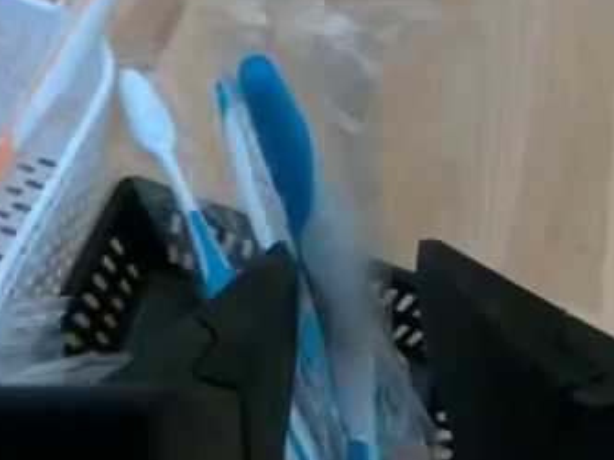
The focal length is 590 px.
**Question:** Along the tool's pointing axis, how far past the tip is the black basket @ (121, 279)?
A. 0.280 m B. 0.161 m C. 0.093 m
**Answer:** C

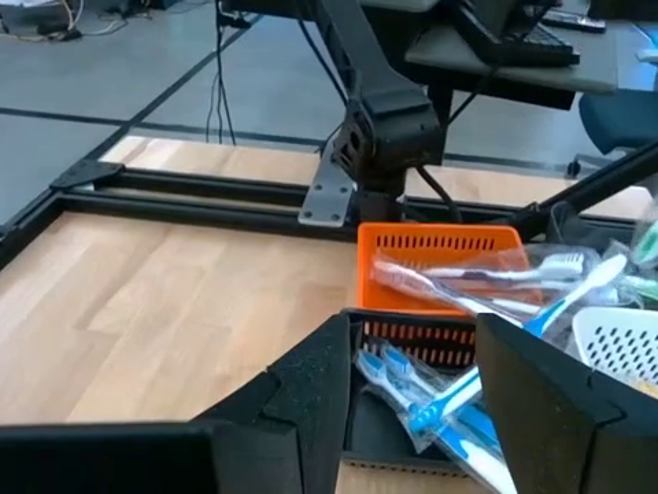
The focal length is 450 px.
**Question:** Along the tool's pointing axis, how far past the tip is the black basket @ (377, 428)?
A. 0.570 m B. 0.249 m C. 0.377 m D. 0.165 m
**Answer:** D

